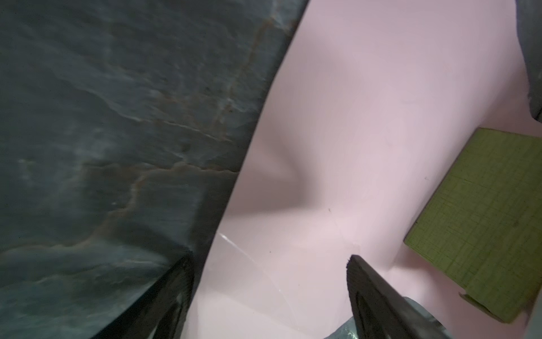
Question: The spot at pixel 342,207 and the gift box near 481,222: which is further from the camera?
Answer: Farther: the gift box near 481,222

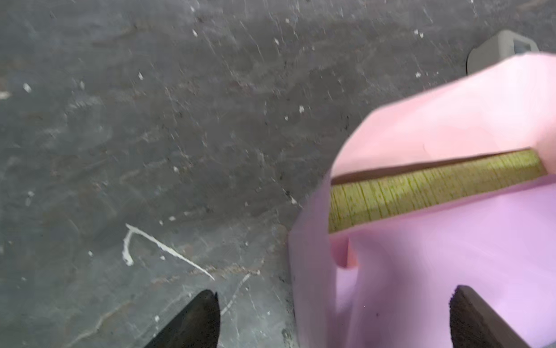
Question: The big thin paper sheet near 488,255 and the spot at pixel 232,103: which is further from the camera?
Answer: Farther: the spot at pixel 232,103

